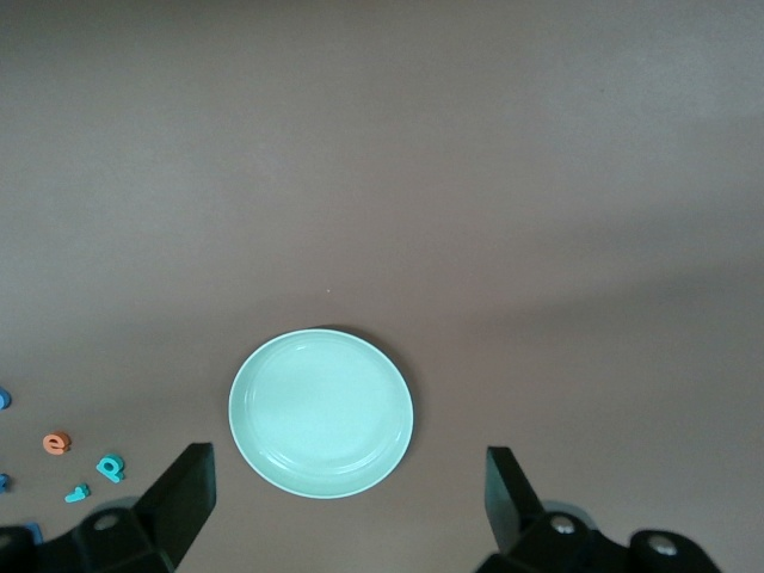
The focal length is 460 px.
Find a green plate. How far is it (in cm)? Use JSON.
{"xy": [321, 413], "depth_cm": 51.2}
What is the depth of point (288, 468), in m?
0.522
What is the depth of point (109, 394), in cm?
52.6
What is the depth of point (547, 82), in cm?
43.3
